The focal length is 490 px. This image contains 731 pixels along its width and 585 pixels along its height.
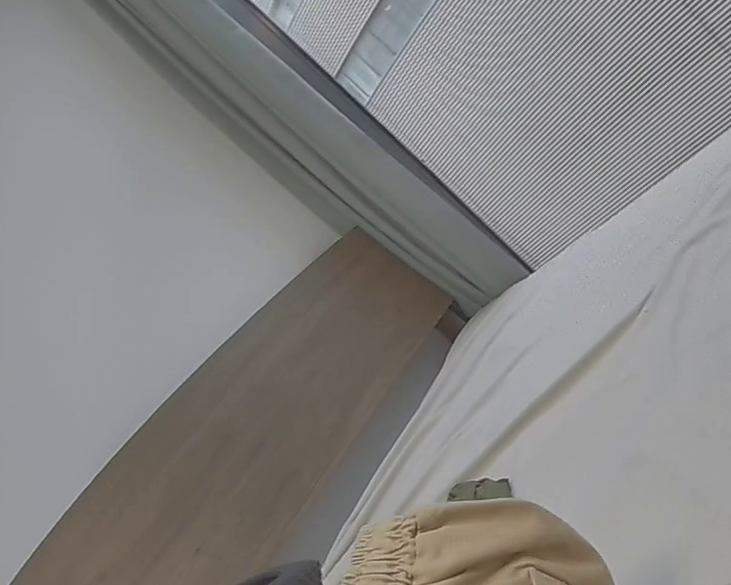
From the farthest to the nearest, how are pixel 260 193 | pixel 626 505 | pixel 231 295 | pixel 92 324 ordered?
pixel 260 193
pixel 231 295
pixel 92 324
pixel 626 505

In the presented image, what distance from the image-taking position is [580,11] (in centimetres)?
98.2

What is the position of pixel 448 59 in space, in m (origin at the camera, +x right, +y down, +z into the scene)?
(0.189, -0.625, 1.254)

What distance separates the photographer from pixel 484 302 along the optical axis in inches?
57.52

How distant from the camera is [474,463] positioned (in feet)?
2.240

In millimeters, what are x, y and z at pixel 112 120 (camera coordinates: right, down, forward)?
(-793, -510, 1486)

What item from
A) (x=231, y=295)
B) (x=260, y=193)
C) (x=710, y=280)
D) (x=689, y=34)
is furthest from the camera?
(x=260, y=193)

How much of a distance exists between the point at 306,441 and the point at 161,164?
91.9cm

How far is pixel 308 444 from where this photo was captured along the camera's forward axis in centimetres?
116.2

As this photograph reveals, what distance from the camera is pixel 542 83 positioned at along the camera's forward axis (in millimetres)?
1130

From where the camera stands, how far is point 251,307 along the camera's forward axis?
1392mm

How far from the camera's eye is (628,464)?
1.266 feet

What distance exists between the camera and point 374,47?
1.368 metres

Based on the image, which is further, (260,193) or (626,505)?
(260,193)

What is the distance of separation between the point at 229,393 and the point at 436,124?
0.897m

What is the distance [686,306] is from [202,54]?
59.10 inches

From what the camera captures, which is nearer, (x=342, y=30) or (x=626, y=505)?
(x=626, y=505)

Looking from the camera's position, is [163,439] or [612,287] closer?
[612,287]

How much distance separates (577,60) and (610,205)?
0.387 meters

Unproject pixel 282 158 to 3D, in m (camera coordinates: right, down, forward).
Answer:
(-0.263, -0.403, 1.542)

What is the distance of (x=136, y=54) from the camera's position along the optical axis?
64.53 inches

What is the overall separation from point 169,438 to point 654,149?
1.302m

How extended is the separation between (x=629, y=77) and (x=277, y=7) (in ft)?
3.575
